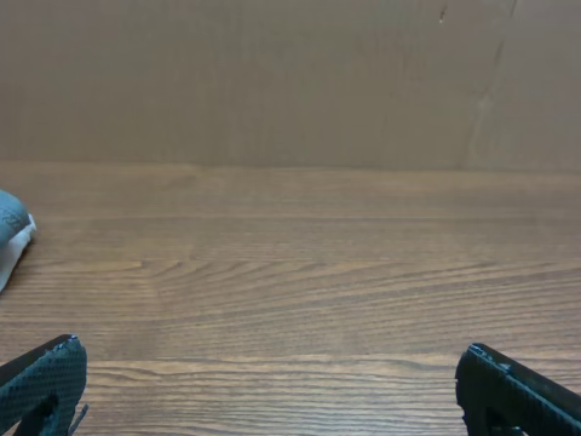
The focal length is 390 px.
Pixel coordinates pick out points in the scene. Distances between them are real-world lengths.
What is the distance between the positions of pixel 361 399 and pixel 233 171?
40.0cm

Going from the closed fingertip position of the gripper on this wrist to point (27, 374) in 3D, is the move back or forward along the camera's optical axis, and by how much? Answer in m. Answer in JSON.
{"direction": "back", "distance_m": 0.024}

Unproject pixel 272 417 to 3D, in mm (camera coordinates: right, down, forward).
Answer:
(-12, 132, 259)

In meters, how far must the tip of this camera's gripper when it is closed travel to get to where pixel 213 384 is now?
0.207

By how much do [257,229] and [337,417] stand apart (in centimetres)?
23.9

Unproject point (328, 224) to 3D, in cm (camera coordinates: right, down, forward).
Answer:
(4.6, 0.8, 48.0)

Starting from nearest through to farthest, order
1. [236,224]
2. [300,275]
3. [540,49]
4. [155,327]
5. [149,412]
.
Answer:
[149,412], [155,327], [300,275], [236,224], [540,49]

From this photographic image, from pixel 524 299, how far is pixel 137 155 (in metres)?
0.532

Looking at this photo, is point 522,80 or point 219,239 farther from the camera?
point 522,80

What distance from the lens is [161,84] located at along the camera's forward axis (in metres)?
0.537

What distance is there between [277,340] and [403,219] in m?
0.260

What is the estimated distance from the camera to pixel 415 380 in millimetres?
294

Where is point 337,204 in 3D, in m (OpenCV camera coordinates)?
(0.061, -0.018, 0.526)

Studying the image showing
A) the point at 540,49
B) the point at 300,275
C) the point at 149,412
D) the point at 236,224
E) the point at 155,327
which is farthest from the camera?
the point at 540,49

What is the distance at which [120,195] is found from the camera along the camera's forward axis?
50.6cm

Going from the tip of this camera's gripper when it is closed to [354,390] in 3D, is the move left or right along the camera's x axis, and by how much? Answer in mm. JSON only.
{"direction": "right", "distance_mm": 50}

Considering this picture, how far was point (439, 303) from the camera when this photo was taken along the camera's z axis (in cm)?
37.1

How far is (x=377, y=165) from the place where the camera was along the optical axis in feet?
2.102

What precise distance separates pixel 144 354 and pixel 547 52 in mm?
651

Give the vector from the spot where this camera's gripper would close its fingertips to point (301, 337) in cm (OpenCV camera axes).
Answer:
(1.4, 6.4, 22.7)

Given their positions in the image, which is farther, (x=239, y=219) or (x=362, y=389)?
(x=239, y=219)

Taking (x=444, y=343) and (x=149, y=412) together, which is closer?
(x=149, y=412)

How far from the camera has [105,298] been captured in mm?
340

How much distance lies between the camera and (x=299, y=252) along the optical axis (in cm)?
42.5

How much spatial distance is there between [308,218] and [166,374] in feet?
0.860

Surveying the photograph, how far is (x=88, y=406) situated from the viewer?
0.253 m

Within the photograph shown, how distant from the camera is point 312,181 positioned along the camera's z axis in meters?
0.585
